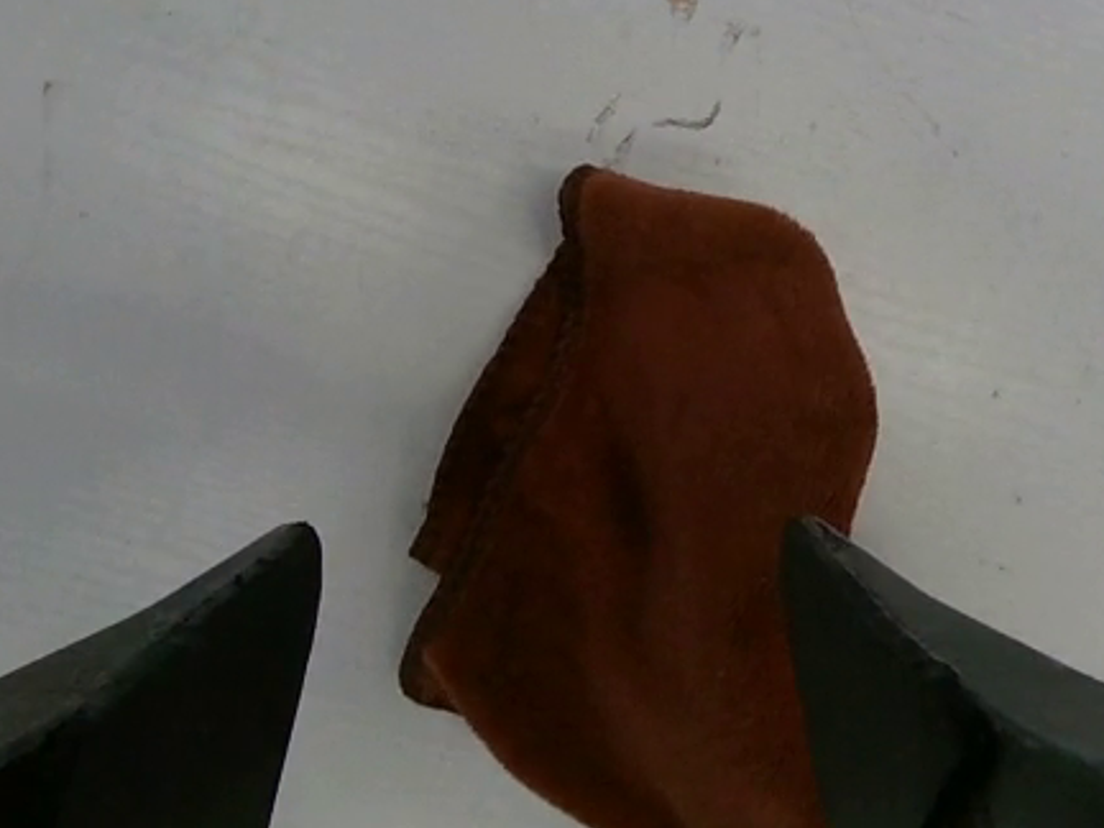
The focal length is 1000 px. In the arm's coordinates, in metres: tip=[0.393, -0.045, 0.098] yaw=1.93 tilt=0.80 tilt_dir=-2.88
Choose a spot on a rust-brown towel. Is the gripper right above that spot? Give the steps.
Rust-brown towel: pixel (673, 402)
Spot straight below the gripper: (532, 464)
Gap right in the image ≈ 0.028 m
Gap up in the image ≈ 0.015 m
Image right, in the arm's axes = (cos(yaw), sin(yaw)) = (cos(1.93), sin(1.93)) = (-0.352, 0.936)
Image up, in the arm's axes = (-sin(yaw), cos(yaw)) = (-0.936, -0.352)
Move = gap right · image right + gap up · image up = 0.028 · (-0.352, 0.936) + 0.015 · (-0.936, -0.352) = (-0.024, 0.021) m
Goal = tip + move = (0.393, -0.045) + (-0.024, 0.021) = (0.369, -0.024) m
Length of the move = √((-0.024)² + 0.021²) = 0.032 m
Lined up (within 0.02 m)? 0.032 ≥ 0.02, so no
